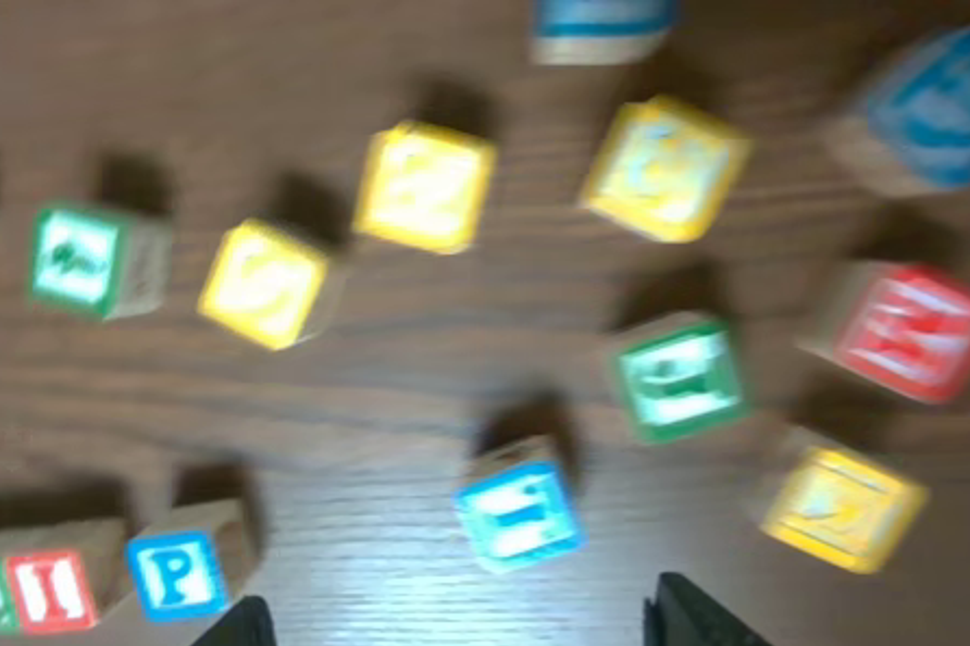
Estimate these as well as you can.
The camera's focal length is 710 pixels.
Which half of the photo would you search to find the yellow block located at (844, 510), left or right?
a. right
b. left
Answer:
a. right
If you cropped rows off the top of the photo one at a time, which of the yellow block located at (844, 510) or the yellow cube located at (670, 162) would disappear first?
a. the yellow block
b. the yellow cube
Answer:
b. the yellow cube
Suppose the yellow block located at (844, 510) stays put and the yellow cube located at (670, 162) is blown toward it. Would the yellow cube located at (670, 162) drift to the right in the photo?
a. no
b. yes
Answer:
b. yes
